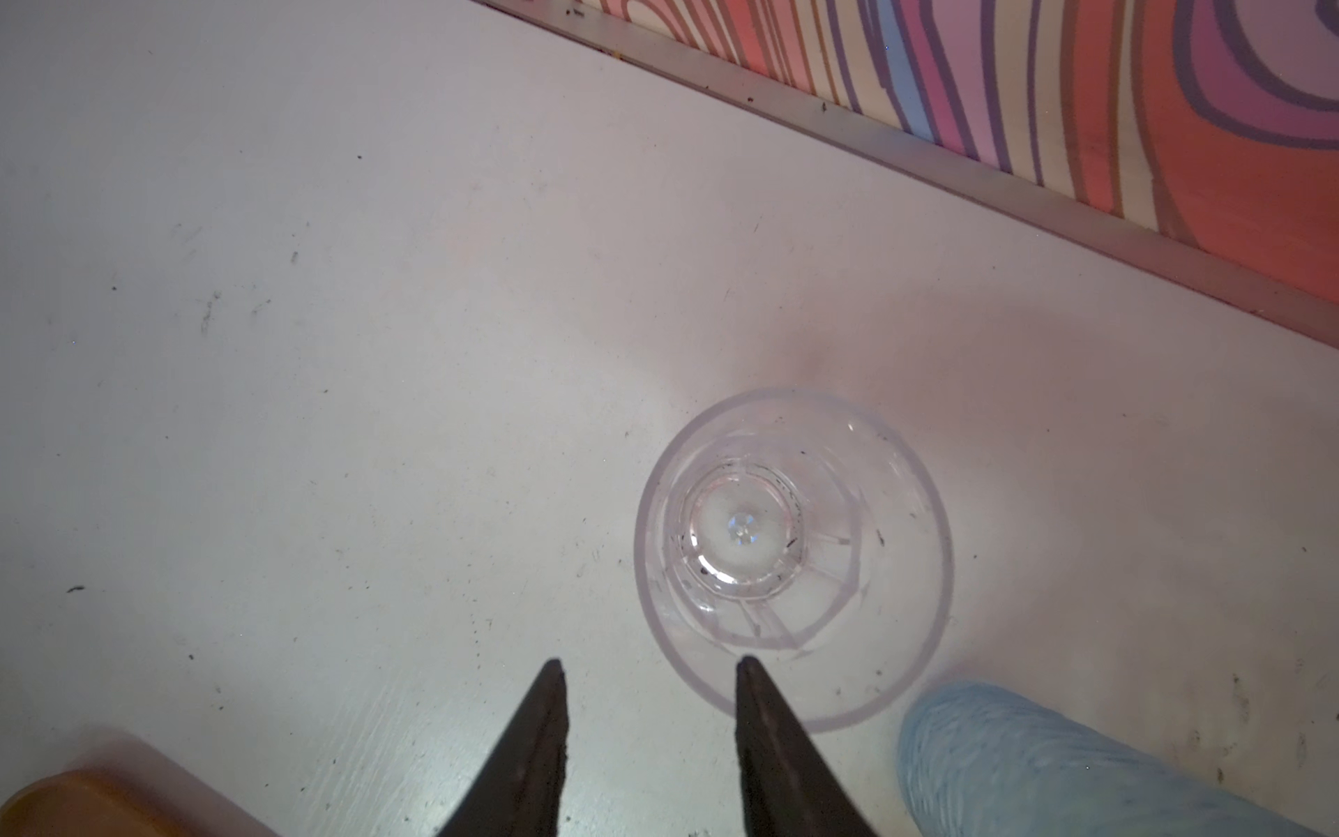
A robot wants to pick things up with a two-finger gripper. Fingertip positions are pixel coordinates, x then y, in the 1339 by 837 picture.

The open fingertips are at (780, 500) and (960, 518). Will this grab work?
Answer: Yes

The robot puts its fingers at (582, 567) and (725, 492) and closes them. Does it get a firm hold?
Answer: No

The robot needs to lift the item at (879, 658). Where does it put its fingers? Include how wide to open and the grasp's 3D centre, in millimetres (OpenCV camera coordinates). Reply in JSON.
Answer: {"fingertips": [[787, 481], [819, 381]], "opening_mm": 34, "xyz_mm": [54, 4, 159]}

